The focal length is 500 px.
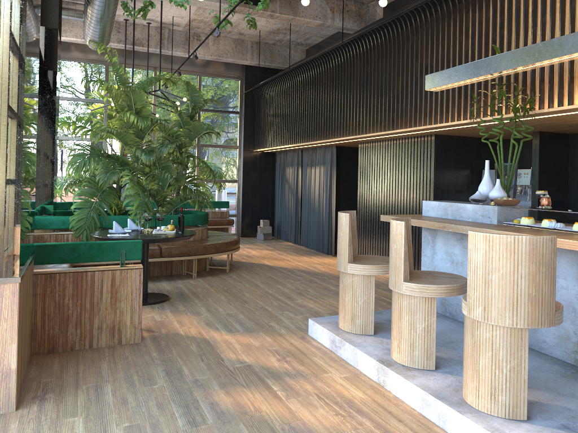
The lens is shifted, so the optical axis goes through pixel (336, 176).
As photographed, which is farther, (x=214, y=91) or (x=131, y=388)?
(x=214, y=91)

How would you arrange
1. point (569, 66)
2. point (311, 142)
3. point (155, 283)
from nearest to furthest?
1. point (569, 66)
2. point (155, 283)
3. point (311, 142)

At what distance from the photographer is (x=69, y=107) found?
10.3 metres

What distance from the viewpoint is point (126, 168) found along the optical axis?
23.0 feet

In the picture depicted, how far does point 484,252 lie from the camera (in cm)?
270

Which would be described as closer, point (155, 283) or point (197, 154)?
point (155, 283)

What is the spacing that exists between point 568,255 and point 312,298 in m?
3.12

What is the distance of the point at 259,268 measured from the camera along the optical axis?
25.3ft

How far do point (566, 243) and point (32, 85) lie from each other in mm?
3624

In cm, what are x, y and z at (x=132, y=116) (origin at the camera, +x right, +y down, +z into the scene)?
(-282, -82, 691)

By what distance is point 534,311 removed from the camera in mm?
2598

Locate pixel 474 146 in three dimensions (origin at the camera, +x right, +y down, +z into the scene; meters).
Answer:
(1.91, -0.42, 6.96)

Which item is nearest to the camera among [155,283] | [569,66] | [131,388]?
[131,388]

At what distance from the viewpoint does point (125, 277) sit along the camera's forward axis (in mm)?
4104

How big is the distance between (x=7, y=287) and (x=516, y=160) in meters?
3.94

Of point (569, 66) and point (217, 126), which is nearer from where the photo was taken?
point (569, 66)

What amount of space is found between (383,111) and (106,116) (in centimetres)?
665

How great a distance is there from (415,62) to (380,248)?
2.99 m

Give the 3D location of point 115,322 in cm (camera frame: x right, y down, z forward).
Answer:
(-179, 119, 407)

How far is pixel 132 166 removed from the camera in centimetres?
747

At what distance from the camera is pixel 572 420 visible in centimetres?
263

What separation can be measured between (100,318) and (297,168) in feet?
22.6

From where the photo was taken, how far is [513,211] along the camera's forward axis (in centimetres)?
397
